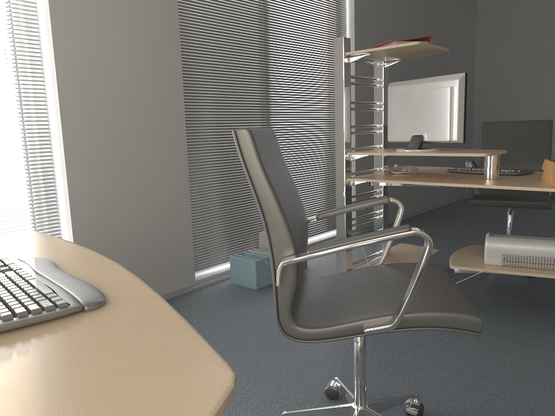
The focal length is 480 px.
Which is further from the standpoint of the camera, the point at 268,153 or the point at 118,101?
the point at 118,101

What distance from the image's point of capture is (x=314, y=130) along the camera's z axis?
13.8ft

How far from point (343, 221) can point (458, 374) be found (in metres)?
1.21

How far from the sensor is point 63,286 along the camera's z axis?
94 cm

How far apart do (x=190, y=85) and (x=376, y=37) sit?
2.34 metres

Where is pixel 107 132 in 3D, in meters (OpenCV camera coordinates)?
(-0.95, -0.42, 2.68)

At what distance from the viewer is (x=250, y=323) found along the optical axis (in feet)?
8.60

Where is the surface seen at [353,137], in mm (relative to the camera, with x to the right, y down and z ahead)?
(726, -674, 4582)

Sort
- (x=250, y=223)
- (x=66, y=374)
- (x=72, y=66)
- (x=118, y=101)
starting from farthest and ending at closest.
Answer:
1. (x=250, y=223)
2. (x=118, y=101)
3. (x=72, y=66)
4. (x=66, y=374)

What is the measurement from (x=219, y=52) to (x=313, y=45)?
1.09 metres

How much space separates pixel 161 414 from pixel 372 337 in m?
2.01

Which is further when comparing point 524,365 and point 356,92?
point 356,92

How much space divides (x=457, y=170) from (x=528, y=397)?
154cm

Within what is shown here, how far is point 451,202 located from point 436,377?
4757 mm

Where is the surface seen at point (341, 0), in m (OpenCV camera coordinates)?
(0.57, -1.87, 4.33)

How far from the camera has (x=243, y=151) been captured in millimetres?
1269

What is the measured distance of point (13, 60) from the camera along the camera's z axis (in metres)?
2.46

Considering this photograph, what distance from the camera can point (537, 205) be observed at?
121 inches

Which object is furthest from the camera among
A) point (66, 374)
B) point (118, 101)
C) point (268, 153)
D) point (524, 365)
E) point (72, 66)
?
point (118, 101)

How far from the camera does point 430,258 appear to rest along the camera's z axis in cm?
378

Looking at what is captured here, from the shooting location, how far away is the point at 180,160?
3.06 m

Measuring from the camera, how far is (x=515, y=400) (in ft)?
5.97

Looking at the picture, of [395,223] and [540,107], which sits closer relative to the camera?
[395,223]
